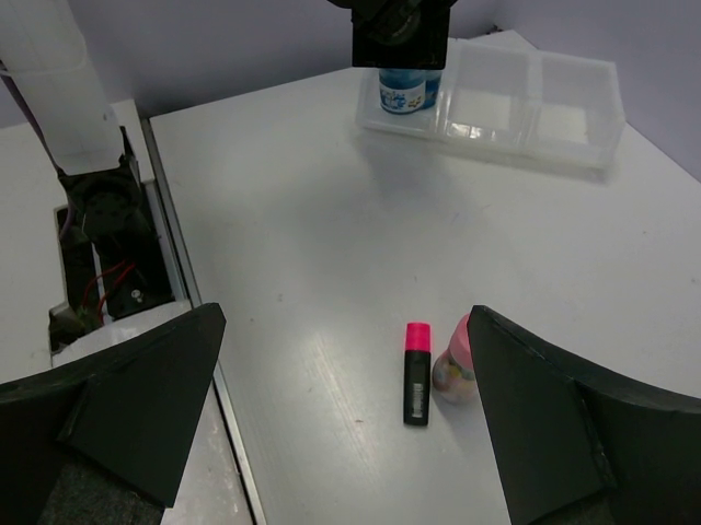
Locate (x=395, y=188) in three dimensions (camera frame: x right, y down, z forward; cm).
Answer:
(4.9, -9.7, 59.2)

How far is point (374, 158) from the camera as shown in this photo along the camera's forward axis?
2.049 ft

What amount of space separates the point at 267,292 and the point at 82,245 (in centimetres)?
24.3

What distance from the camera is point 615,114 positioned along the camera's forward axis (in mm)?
579

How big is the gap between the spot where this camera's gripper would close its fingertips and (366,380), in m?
0.309

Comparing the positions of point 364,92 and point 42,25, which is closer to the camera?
point 42,25

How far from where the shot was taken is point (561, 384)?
0.080 m

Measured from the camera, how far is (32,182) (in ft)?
1.914

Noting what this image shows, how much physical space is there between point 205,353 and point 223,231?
434 millimetres

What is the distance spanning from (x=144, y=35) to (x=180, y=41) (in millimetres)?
50

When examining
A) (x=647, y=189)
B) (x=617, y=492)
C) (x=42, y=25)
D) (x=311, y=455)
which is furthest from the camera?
(x=647, y=189)

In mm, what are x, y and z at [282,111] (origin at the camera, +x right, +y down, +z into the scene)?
(-125, -237, 683)

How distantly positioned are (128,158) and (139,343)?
0.387 m

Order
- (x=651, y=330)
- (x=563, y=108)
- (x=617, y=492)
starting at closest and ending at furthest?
(x=617, y=492)
(x=651, y=330)
(x=563, y=108)

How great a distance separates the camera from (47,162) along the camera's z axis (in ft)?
1.985

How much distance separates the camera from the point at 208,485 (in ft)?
1.245

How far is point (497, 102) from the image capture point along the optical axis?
0.702 metres

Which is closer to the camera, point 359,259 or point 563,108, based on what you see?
point 359,259

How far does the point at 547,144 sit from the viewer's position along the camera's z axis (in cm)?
58.8

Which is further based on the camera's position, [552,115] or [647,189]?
[552,115]

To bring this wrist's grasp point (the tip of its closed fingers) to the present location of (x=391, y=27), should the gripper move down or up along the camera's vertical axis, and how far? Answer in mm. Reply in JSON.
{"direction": "up", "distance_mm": 238}

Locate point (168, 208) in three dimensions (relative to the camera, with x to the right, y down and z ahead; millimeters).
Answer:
(-255, -68, 569)

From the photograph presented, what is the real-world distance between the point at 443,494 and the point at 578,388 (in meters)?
0.361

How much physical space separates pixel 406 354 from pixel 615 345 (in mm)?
232

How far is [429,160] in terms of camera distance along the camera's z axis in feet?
2.050

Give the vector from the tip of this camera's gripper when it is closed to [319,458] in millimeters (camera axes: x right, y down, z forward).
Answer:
(-32, 166, 248)

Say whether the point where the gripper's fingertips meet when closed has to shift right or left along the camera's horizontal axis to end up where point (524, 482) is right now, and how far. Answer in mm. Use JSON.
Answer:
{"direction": "right", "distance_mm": 44}
